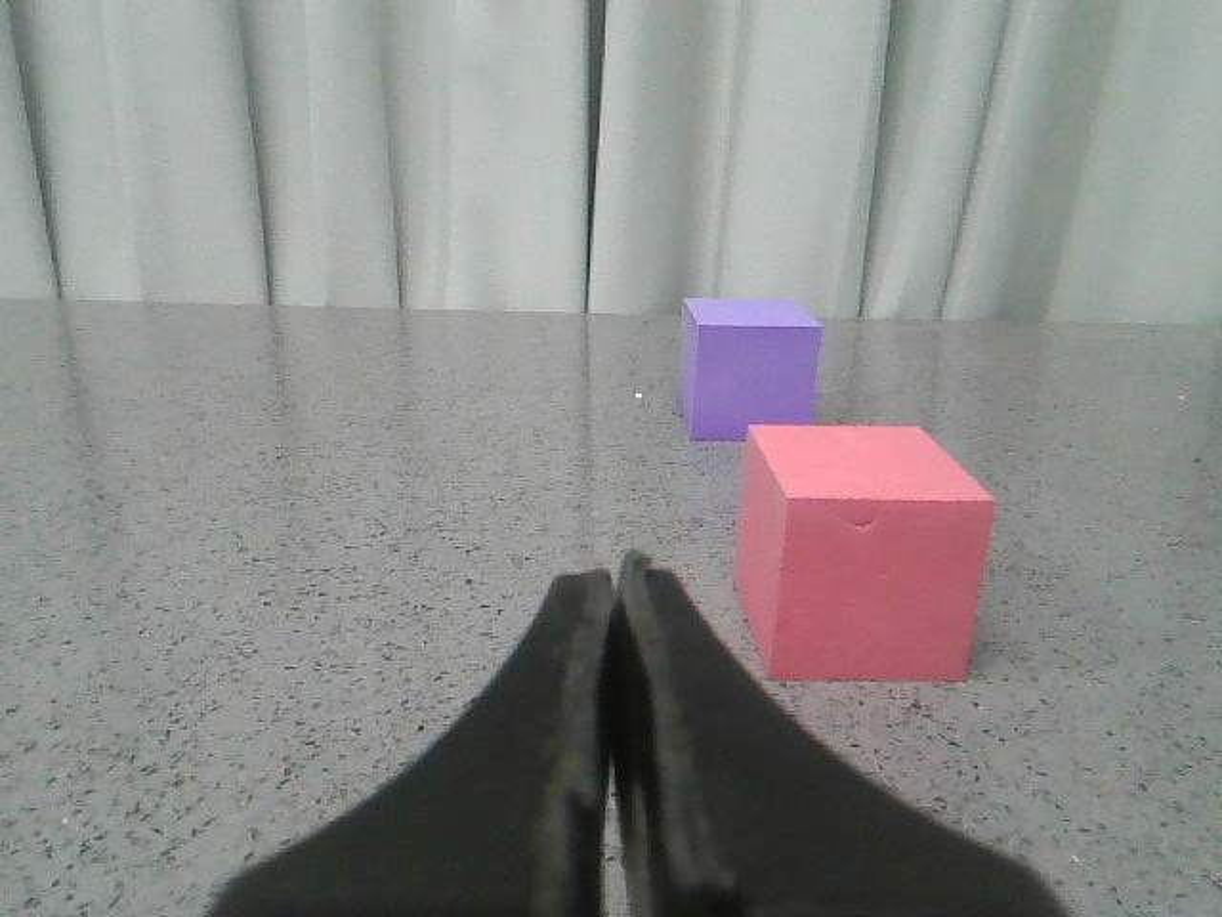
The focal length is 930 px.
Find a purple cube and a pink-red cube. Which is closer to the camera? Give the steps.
Purple cube: pixel (749, 348), depth ≈ 45.2 cm
Pink-red cube: pixel (863, 524), depth ≈ 26.4 cm
Comparison: 26.4 < 45.2
Closer: pink-red cube
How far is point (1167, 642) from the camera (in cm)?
30.5
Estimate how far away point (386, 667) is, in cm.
28.3
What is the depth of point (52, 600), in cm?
31.5
